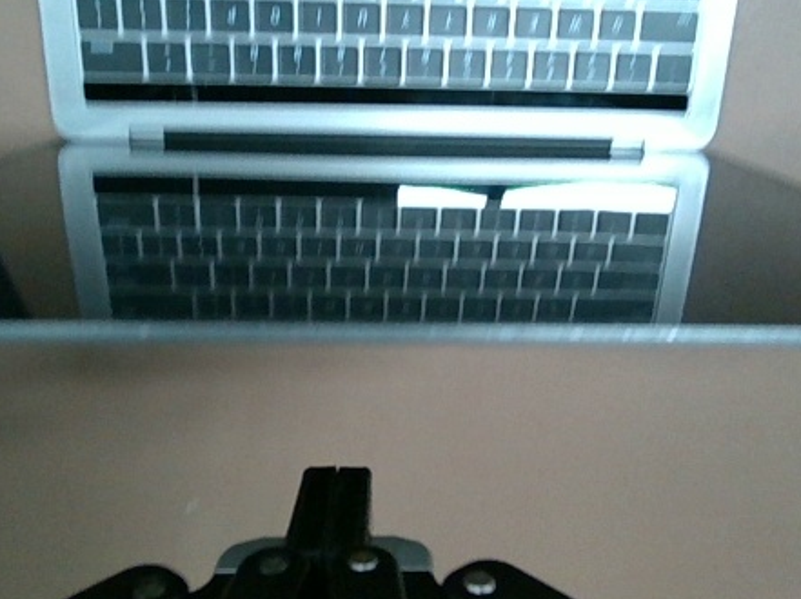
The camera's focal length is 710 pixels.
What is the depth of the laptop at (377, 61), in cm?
31.9
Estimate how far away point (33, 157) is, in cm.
31.3
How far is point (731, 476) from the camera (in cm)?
39.3
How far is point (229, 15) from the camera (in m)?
0.304
